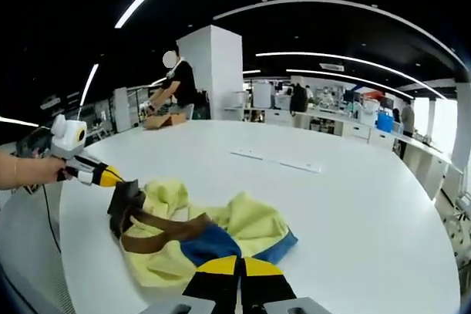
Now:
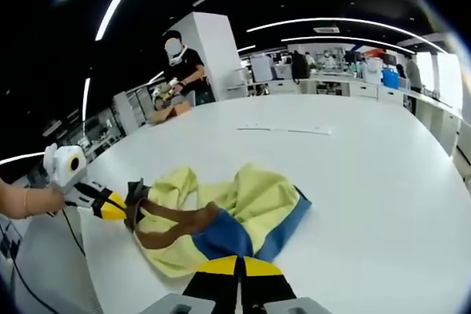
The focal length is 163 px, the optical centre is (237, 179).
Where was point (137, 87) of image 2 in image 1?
[139, 86]
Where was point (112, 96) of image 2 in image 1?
[114, 88]
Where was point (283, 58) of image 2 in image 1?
[284, 88]
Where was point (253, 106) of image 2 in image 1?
[247, 132]
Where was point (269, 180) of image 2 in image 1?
[261, 212]
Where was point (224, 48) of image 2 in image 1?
[231, 68]
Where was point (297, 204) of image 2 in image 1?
[285, 237]
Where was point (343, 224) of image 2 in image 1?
[324, 258]
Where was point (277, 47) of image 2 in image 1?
[281, 76]
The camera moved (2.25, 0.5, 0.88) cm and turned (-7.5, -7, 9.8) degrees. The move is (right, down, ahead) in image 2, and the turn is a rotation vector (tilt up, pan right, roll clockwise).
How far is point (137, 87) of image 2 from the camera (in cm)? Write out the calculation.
In image 1: (139, 86)
Lens distortion: too large to triangulate
Depth ~ 458.0 cm
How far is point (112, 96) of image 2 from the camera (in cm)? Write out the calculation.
In image 1: (114, 88)
Lens distortion: too large to triangulate
Depth ~ 398.6 cm
